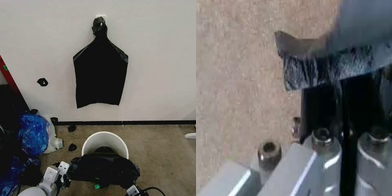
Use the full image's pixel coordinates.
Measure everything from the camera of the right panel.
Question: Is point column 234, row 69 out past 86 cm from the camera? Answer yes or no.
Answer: No.

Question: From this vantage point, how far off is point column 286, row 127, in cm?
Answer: 35.3 cm.

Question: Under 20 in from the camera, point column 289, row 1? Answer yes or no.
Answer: Yes.

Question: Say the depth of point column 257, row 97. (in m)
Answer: 0.358 m.

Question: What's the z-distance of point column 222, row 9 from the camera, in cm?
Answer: 37.3 cm.

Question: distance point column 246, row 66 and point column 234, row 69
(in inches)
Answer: 0.6 in.

